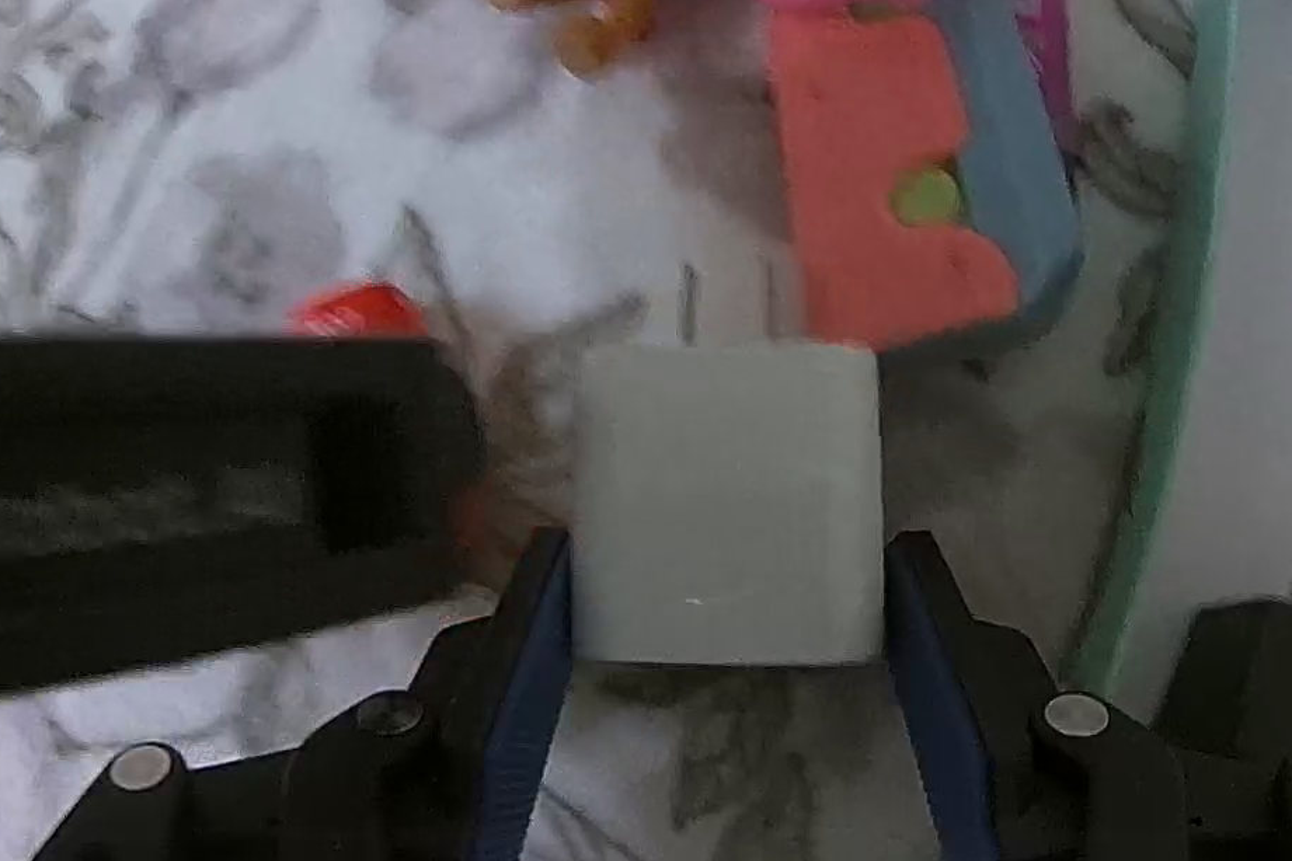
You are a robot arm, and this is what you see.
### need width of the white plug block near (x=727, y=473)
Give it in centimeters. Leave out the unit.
4

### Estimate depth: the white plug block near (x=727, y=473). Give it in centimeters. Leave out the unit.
11

